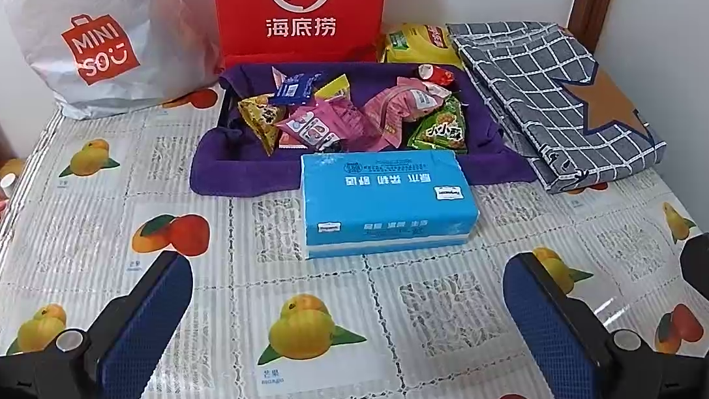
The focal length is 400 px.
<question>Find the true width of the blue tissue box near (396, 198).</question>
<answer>9.2 cm.</answer>
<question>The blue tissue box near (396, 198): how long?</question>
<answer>15.2 cm.</answer>
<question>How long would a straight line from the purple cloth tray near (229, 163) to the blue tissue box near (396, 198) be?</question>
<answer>17.1 cm.</answer>
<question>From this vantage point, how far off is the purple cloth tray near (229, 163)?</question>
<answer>39.4 cm.</answer>
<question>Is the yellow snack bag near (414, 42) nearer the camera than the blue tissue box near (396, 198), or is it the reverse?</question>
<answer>The blue tissue box.</answer>
